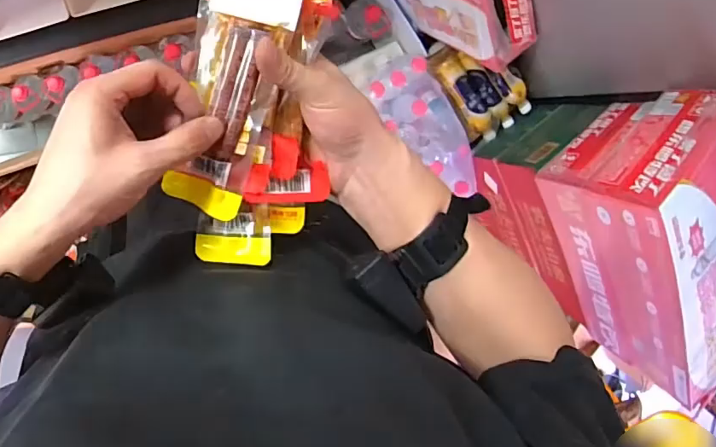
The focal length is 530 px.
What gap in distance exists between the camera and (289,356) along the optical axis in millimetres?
307

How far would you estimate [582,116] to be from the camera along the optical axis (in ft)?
3.396

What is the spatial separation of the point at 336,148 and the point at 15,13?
83.2 cm

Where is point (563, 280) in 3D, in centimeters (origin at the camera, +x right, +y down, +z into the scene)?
(47.7, 13.2, 111.1)

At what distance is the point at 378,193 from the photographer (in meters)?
0.387

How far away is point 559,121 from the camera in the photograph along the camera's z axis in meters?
1.086

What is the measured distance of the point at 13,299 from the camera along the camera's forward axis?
0.917 ft

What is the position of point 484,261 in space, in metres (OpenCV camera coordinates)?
(0.097, 0.029, 0.385)

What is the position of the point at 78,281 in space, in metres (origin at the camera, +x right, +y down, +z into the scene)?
(-0.186, 0.044, 0.318)

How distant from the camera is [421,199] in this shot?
38.4 cm

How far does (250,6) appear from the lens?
32.3 centimetres

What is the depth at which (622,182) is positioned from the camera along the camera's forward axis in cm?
68.4

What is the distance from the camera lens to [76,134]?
0.273m

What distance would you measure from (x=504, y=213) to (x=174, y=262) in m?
0.942
